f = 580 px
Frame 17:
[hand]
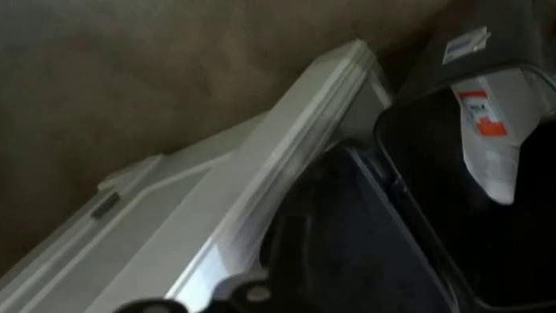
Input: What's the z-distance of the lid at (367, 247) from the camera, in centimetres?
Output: It's 79.0 centimeters away.
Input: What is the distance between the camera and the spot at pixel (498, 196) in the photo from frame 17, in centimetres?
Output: About 104.8 centimeters.
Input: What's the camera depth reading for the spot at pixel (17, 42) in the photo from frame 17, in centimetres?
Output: It's roughly 171.2 centimeters from the lens.
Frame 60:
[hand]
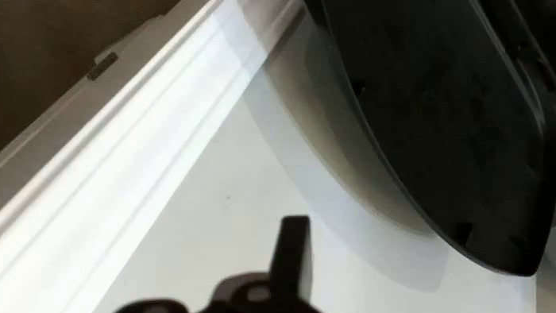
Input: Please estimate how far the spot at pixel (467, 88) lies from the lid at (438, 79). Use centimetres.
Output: Close to 5.3 centimeters.
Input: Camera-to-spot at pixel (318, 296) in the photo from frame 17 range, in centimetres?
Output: Depth: 71.2 centimeters.
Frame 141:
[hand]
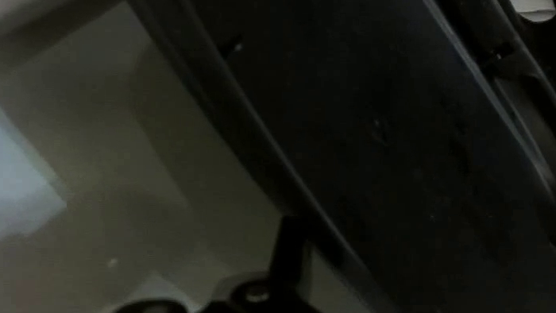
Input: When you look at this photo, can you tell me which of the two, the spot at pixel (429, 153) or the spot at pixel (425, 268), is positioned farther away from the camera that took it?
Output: The spot at pixel (429, 153) lies farther out.
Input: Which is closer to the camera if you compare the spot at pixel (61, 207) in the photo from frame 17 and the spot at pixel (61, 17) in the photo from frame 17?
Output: Looks like the spot at pixel (61, 17) in the photo from frame 17.
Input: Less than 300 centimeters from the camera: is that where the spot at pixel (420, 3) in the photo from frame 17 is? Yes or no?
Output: yes
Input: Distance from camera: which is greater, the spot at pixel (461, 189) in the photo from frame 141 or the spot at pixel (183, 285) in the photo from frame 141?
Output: I'd go with the spot at pixel (461, 189) in the photo from frame 141.
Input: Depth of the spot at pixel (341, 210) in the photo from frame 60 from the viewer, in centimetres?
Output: Estimated at 53.9 centimeters.
